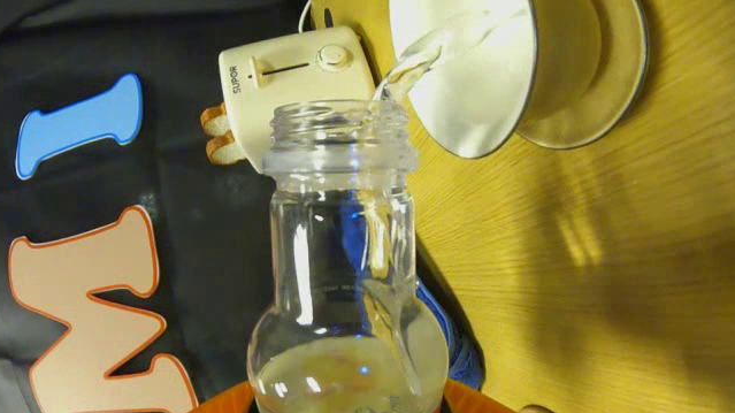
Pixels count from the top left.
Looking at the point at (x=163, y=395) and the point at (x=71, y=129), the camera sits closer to the point at (x=163, y=395).
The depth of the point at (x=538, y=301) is 18 centimetres.
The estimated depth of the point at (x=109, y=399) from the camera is 35 centimetres.
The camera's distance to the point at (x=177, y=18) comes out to 45 centimetres.
